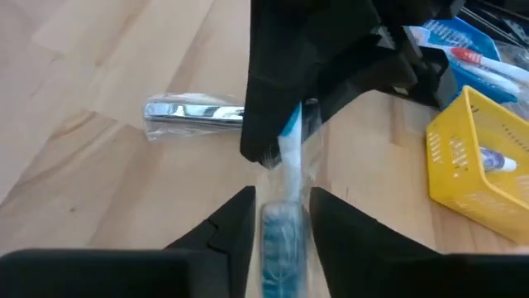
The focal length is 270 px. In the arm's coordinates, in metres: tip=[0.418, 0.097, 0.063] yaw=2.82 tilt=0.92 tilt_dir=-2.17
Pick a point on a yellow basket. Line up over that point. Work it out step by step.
Yellow basket: pixel (488, 197)
Going straight down, the gripper lands at: (237, 234)
Error right in the picture ~ 0.192 m
Error up in the picture ~ 0.035 m
Picture right, in the arm's axes = (cos(yaw), sin(yaw)) = (cos(2.82), sin(2.82)) = (-0.949, 0.316)
Picture up, in the arm's axes = (-sin(yaw), cos(yaw)) = (-0.316, -0.949)
Move = error right * picture right + error up * picture up = 0.192 * (-0.949, 0.316) + 0.035 * (-0.316, -0.949) = (-0.193, 0.027) m
Goal = tip + move = (0.418, 0.097) + (-0.193, 0.027) = (0.225, 0.124) m
Length of the move = sqrt((-0.193)**2 + 0.027**2) = 0.195 m
Lined up before the move (within 0.02 m)? 0.195 >= 0.02, so no
